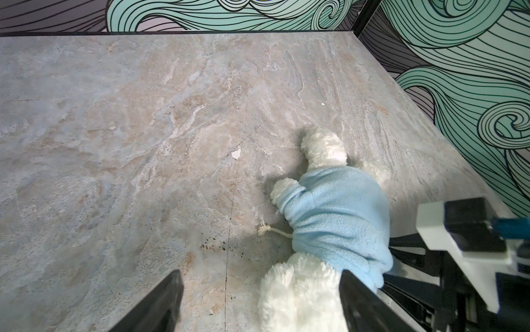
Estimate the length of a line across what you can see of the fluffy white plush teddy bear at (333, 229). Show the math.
Actual size ≈ 16.4 cm
Edges: (258, 229), (389, 229)
Size in pixels = 389 − 258 = 131 px
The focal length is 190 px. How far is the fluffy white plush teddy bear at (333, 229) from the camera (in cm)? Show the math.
Depth = focal length × actual size / size in pixels = 190 × 16.4 / 131 = 23.8 cm
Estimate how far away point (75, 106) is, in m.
0.28
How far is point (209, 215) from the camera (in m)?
0.26
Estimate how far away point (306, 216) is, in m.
0.23
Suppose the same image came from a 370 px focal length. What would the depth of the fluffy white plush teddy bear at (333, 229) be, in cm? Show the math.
Depth = focal length × actual size / size in pixels = 370 × 16.4 / 131 = 46.3 cm
